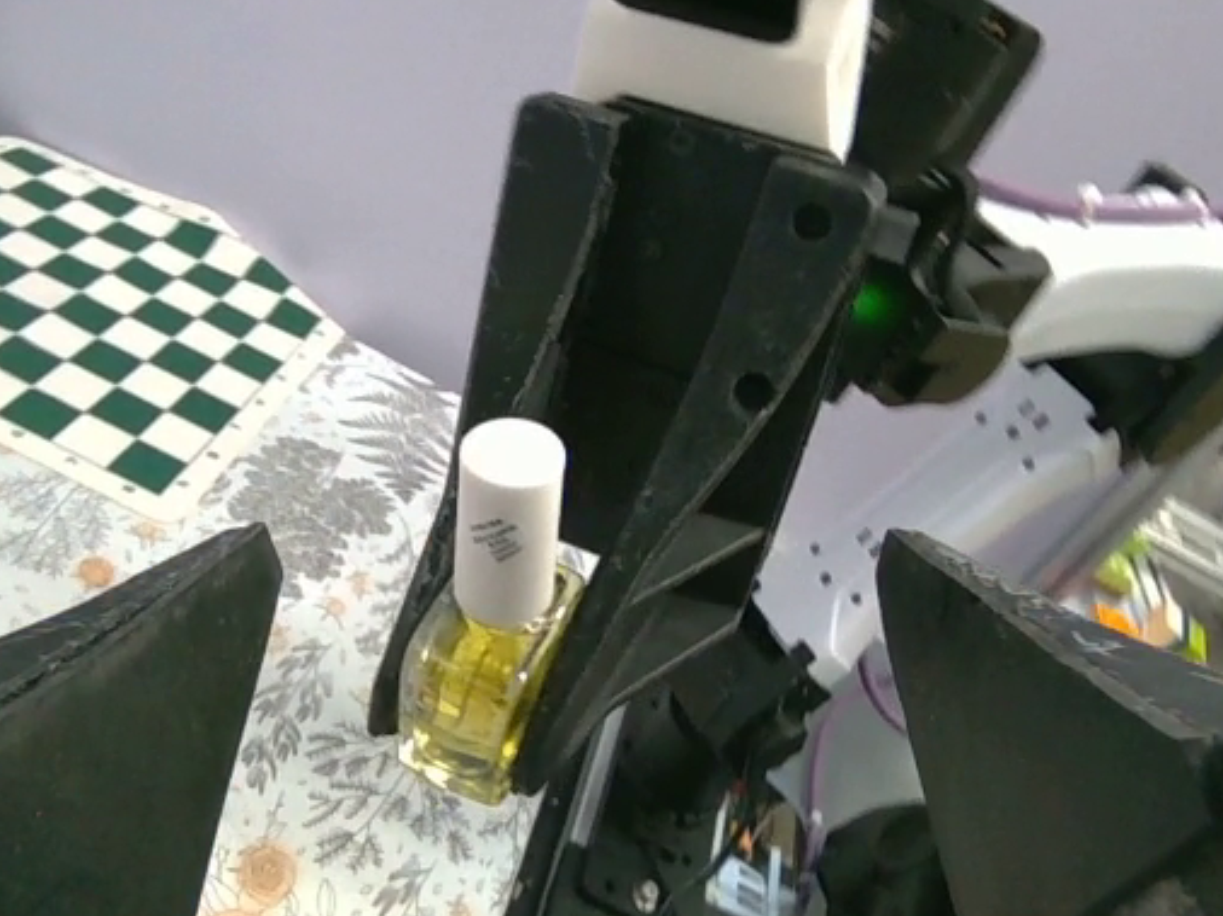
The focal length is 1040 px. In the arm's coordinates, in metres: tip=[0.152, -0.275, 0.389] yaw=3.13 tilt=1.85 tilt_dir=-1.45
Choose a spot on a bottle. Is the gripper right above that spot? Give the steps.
Bottle: pixel (482, 646)
Going straight down, the gripper lands at: (478, 704)
Offset right in the image ≈ -0.002 m
Offset up in the image ≈ 0.006 m
Image right, in the arm's axes = (cos(yaw), sin(yaw)) = (cos(3.13), sin(3.13)) = (-1.000, 0.012)
Image up, in the arm's axes = (-sin(yaw), cos(yaw)) = (-0.012, -1.000)
Move = offset right · image right + offset up · image up = -0.002 · (-1.000, 0.012) + 0.006 · (-0.012, -1.000) = (0.002, -0.006) m
New position = tip + move = (0.152, -0.275) + (0.002, -0.006) = (0.154, -0.281) m
Distance to move = √(0.002² + (-0.006)²) = 0.006 m
Lined up (within 0.02 m)? 0.006 < 0.02, so yes
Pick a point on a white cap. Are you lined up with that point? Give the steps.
White cap: pixel (511, 458)
Going straight down, the gripper lands at: (478, 704)
Offset right in the image ≈ -0.012 m, after correcting for the viewing angle (in raw pixels, the point is right of the landing spot)
Offset up in the image ≈ 0.008 m
Image right, in the arm's axes = (cos(yaw), sin(yaw)) = (cos(3.13), sin(3.13)) = (-1.000, 0.012)
Image up, in the arm's axes = (-sin(yaw), cos(yaw)) = (-0.012, -1.000)
Move = offset right · image right + offset up · image up = -0.012 · (-1.000, 0.012) + 0.008 · (-0.012, -1.000) = (0.012, -0.008) m
New position = tip + move = (0.152, -0.275) + (0.012, -0.008) = (0.164, -0.283) m
Distance to move = √(0.012² + (-0.008)²) = 0.014 m
Lined up (within 0.02 m)? 0.014 < 0.02, so yes
